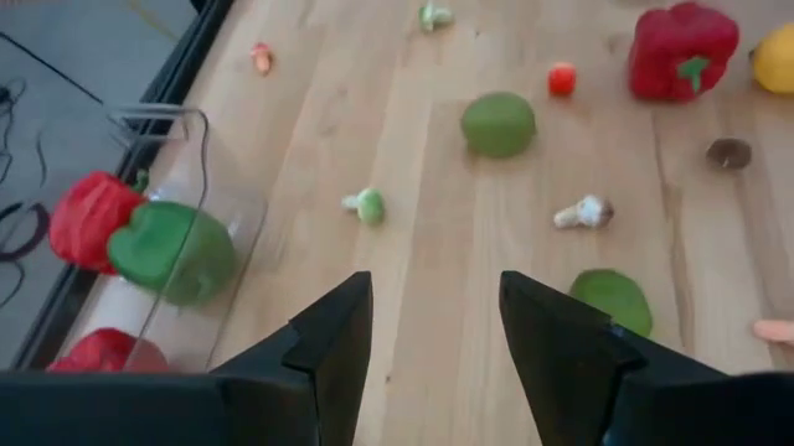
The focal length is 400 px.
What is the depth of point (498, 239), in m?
0.316
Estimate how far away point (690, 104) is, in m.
0.333
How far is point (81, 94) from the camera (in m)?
2.072
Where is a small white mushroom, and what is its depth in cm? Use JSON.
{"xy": [591, 212], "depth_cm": 29.0}
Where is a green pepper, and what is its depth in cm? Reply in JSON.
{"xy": [186, 273], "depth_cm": 29.6}
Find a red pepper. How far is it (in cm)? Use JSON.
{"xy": [685, 45], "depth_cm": 29.6}
